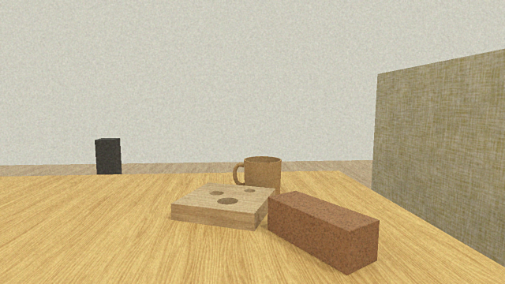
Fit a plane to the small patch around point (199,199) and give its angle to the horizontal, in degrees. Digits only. 0
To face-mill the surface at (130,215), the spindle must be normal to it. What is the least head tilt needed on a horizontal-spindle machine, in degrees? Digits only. 90
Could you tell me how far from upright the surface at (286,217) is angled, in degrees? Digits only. 0
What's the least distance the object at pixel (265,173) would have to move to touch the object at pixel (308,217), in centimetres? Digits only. 15
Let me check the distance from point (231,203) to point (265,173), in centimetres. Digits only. 13
